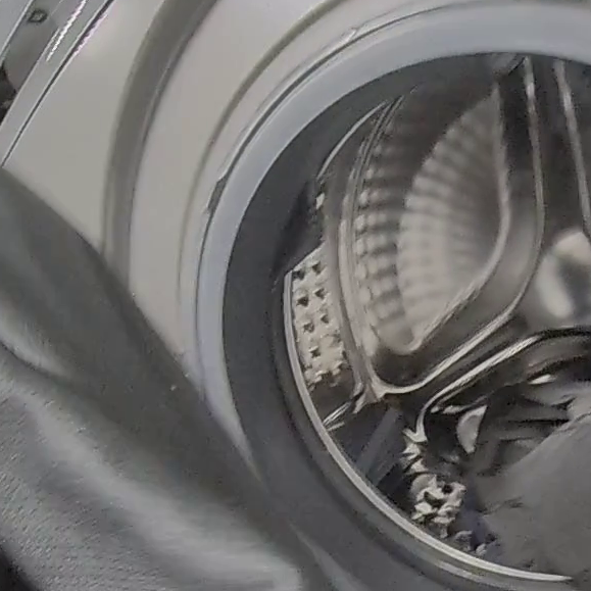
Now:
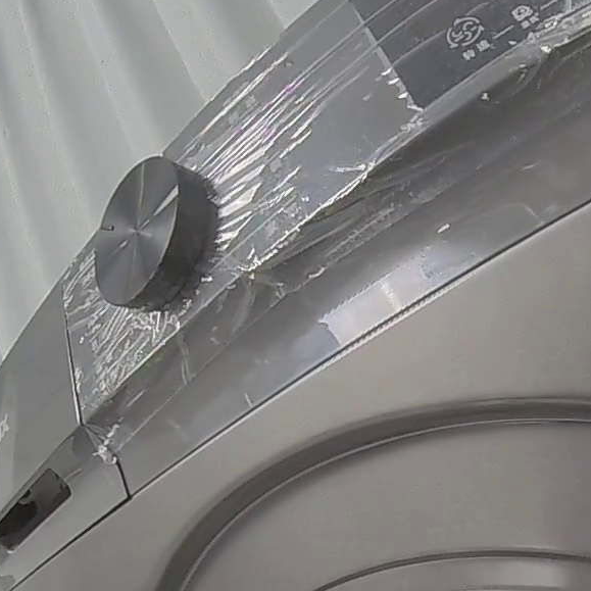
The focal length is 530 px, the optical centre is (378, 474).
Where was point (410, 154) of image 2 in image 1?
out of view
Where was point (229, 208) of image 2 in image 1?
out of view
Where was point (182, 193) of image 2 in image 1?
out of view
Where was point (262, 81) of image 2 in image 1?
out of view
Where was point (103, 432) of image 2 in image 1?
out of view
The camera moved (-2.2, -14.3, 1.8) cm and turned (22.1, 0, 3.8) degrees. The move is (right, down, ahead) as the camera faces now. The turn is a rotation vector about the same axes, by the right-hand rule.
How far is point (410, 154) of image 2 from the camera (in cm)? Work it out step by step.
In image 1: out of view, so can't triangulate
Estimated depth ~ 13.6 cm
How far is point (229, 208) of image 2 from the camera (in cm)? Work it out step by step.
In image 1: out of view, so can't triangulate
Estimated depth ~ 17.0 cm
